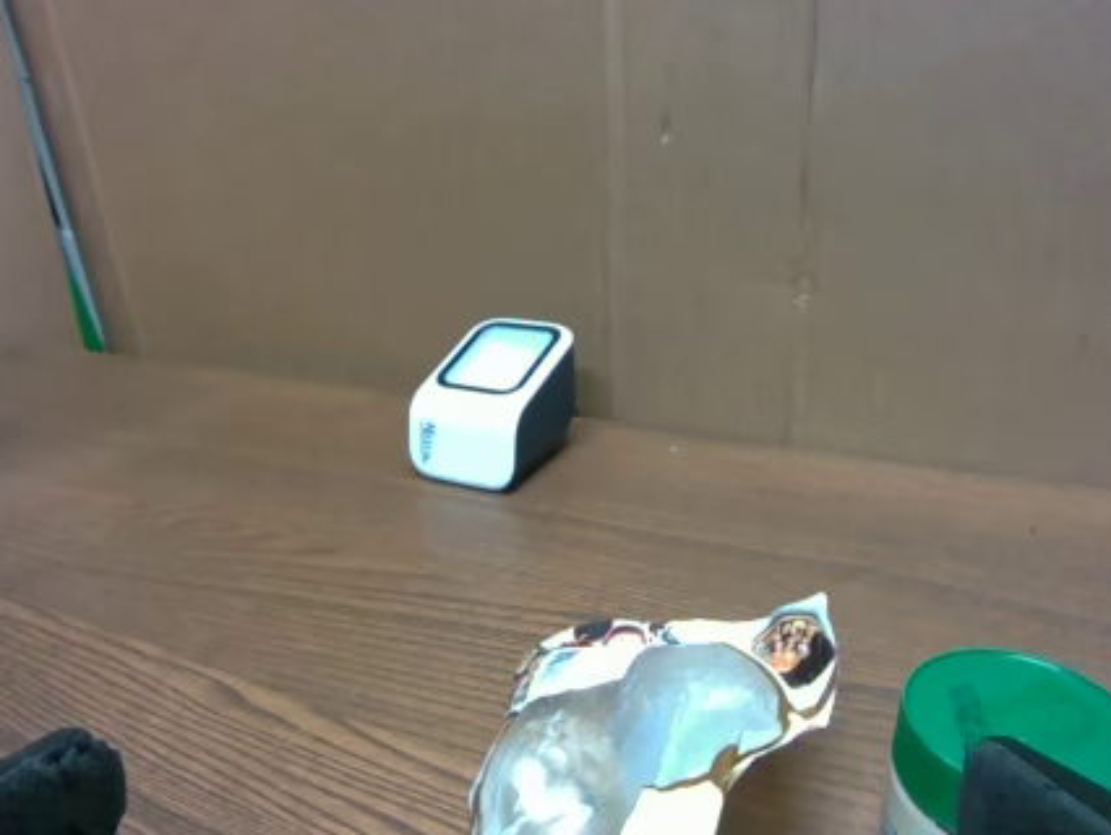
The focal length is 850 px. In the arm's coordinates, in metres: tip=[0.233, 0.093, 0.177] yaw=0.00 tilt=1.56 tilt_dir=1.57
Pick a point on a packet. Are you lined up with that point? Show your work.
Packet: pixel (658, 703)
Where the gripper would land, going straight down: below the picture
Gap right in the picture ≈ 0.029 m
Gap up in the picture ≈ 0.162 m
Picture right, in the arm's axes = (cos(yaw), sin(yaw)) = (cos(0.00), sin(0.00)) = (1.000, 0.000)
Picture up, in the arm's axes = (-sin(yaw), cos(yaw)) = (0.000, 1.000)
Move = gap right × picture right + gap up × picture up = 0.029 × (1.000, 0.000) + 0.162 × (0.000, 1.000) = (0.029, 0.162) m
Goal = tip + move = (0.233, 0.093) + (0.029, 0.162) = (0.262, 0.255) m
Distance to move = √(0.029² + 0.162²) = 0.165 m
Lined up (within 0.02 m)? 0.165 ≥ 0.02, so no
